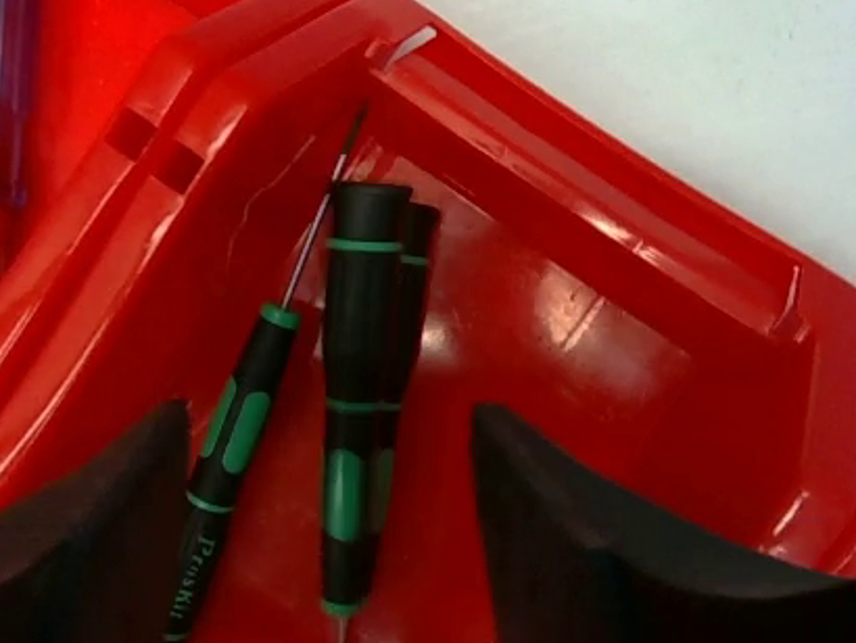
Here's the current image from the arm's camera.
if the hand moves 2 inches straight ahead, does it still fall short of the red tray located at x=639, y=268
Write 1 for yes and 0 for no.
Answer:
0
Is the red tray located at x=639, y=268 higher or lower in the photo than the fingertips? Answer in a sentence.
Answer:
The red tray located at x=639, y=268 is higher in the photo.
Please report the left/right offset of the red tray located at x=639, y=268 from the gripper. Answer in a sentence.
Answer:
For the fingers to line up with the red tray located at x=639, y=268, the hand should shift 2.5 inches to the right.
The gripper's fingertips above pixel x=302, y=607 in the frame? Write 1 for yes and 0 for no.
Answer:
1.
